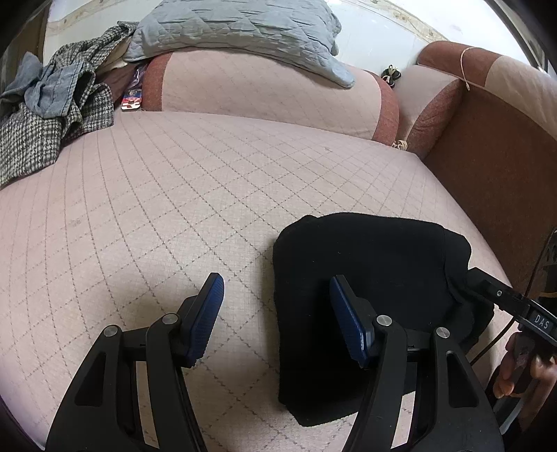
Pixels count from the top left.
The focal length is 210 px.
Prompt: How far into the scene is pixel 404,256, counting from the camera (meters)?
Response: About 0.14 meters.

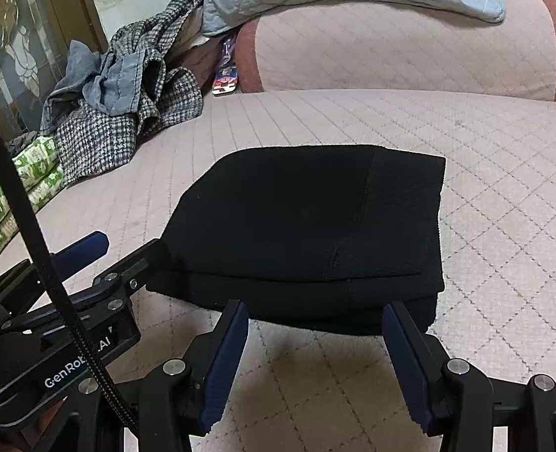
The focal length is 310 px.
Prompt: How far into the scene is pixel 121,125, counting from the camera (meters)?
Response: About 0.52 meters.

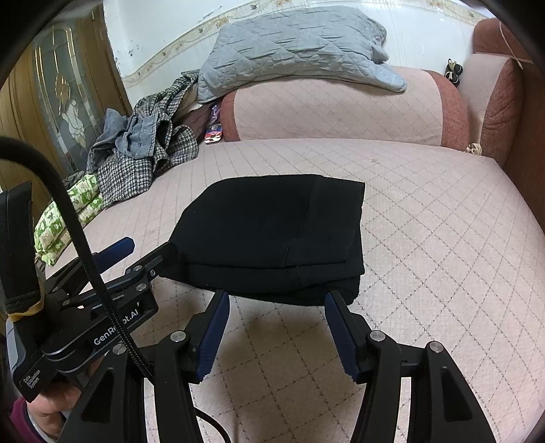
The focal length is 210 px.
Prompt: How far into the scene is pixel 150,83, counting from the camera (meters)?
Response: About 0.85 meters.

